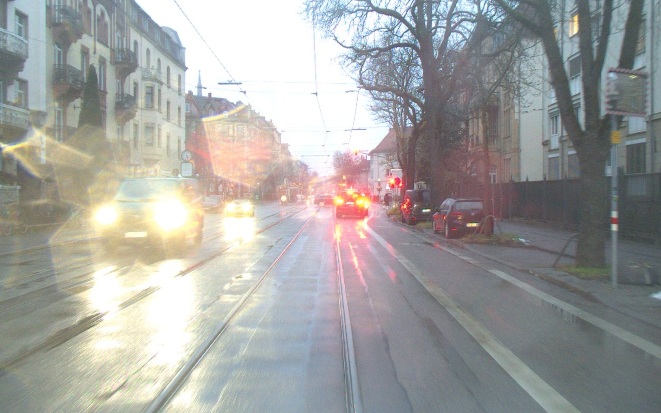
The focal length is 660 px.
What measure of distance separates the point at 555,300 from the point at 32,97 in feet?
115

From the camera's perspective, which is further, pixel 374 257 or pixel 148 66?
pixel 148 66

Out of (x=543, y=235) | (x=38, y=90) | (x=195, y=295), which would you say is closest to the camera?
(x=195, y=295)

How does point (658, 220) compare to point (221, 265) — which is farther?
point (658, 220)

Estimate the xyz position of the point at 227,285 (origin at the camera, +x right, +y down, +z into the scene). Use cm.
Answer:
(-174, 126, 1114)

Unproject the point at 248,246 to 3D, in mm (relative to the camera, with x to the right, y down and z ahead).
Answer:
(-2385, 1109, 19219)

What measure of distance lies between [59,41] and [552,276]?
124ft

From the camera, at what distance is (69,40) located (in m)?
42.1

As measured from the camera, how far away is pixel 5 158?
33.6 meters

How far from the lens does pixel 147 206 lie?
672 inches

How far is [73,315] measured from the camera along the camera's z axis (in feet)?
28.4

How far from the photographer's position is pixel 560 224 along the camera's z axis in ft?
85.2

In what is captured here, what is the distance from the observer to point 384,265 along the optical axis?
14.1m

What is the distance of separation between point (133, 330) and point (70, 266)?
24.2 feet

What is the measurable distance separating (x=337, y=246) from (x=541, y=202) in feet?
43.3

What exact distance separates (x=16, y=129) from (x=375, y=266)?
994 inches

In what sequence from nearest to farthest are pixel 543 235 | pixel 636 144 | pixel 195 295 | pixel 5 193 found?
pixel 195 295 < pixel 543 235 < pixel 5 193 < pixel 636 144

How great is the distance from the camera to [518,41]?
2020cm

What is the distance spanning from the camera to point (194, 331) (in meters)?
7.42

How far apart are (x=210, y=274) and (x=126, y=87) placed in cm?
4542

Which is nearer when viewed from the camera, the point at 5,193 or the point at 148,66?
the point at 5,193

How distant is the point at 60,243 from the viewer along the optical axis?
20456 millimetres

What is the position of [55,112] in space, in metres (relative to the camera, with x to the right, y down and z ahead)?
(-16.74, -5.45, 40.24)
